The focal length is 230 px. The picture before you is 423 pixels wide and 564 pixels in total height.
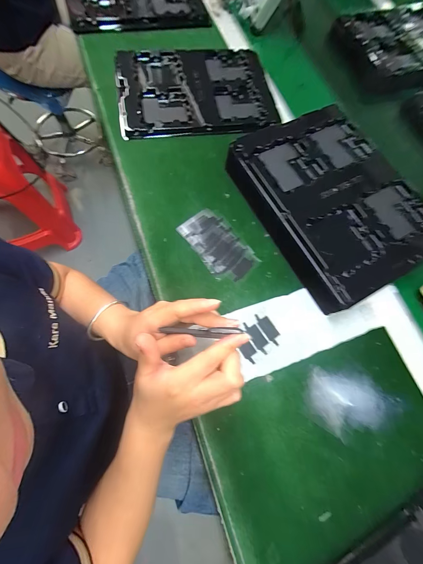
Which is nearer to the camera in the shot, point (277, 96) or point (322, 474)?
point (322, 474)

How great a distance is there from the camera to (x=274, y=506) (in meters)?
0.265

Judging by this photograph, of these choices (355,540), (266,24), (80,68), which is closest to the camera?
(355,540)

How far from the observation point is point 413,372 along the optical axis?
1.089ft

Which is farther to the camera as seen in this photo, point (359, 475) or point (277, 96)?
point (277, 96)

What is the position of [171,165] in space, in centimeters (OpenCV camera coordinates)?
(-6.7, -19.8, 39.5)

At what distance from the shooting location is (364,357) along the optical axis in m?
0.325

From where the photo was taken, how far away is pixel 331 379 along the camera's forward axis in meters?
0.312

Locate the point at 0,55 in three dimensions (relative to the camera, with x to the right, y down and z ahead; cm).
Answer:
(-66.2, -70.8, 73.1)

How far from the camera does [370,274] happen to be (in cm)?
30.6

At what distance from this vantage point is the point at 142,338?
0.194m

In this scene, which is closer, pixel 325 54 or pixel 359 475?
pixel 359 475

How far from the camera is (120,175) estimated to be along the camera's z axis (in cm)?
38.0

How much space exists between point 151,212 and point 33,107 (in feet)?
3.208

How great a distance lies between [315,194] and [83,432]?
426 mm

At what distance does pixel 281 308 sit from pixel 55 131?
1432 millimetres

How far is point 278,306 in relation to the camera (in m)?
0.338

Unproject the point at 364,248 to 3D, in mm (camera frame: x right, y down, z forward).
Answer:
(219, -48, 333)

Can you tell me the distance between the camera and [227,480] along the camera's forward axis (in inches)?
10.60

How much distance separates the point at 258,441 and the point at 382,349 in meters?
0.216

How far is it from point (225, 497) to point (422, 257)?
1.282ft

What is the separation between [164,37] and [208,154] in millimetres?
332

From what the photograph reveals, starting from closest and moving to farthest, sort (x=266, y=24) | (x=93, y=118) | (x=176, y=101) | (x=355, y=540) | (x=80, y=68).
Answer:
1. (x=355, y=540)
2. (x=176, y=101)
3. (x=266, y=24)
4. (x=80, y=68)
5. (x=93, y=118)
